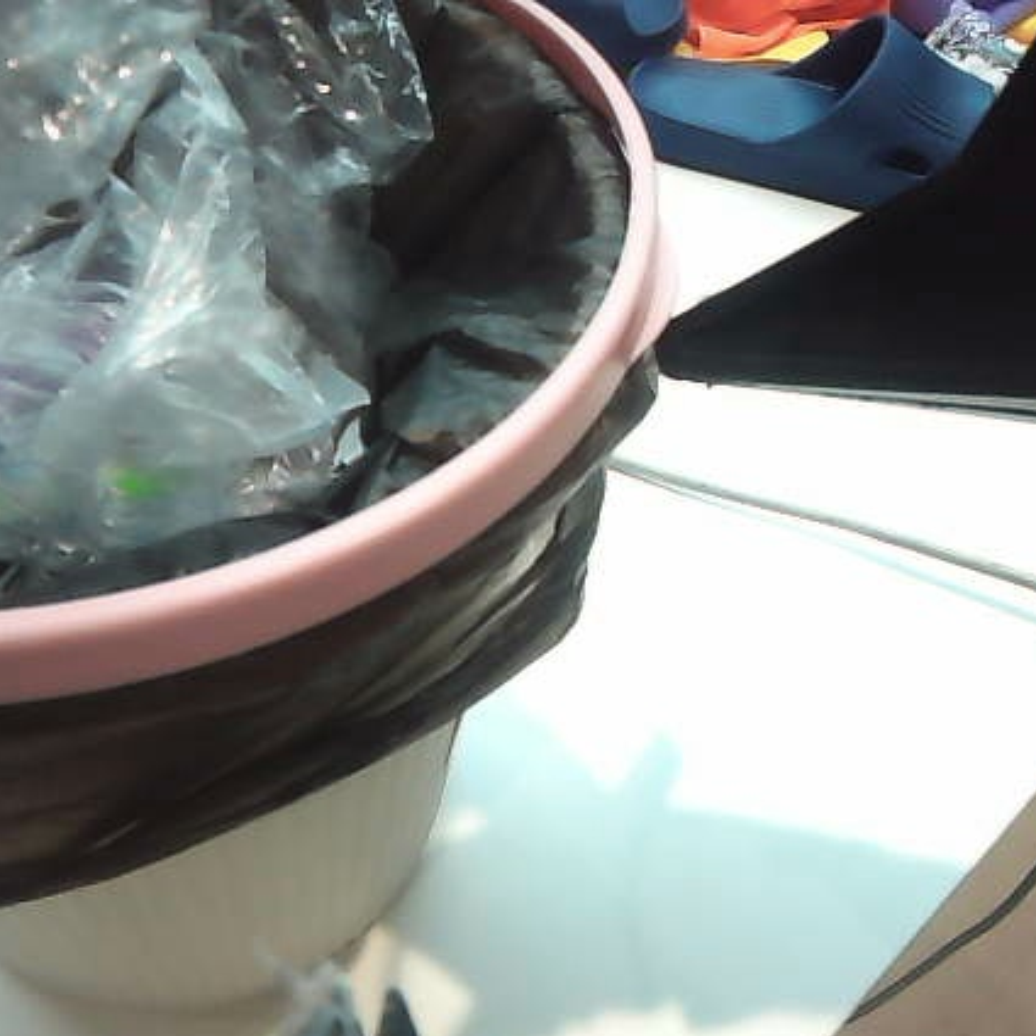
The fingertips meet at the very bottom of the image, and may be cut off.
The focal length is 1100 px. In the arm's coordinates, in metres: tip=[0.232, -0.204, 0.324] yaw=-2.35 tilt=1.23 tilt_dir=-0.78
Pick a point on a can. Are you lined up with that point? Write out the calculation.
Can: at (232, 881)
Spot straight below the gripper: below the picture
Gap right in the picture ≈ -0.049 m
Gap up in the picture ≈ 0.096 m
Picture right, in the arm's axes = (cos(yaw), sin(yaw)) = (cos(-2.35), sin(-2.35)) = (-0.703, -0.711)
Picture up, in the arm's axes = (-sin(yaw), cos(yaw)) = (0.711, -0.703)
Move = gap right × picture right + gap up × picture up = -0.049 × (-0.703, -0.711) + 0.096 × (0.711, -0.703) = (0.103, -0.033) m
Target = tip + move = (0.232, -0.204) + (0.103, -0.033) = (0.335, -0.237) m
Length of the move = √(0.103² + (-0.033)²) = 0.108 m
Lined up (within 0.02 m)? 0.108 ≥ 0.02, so no
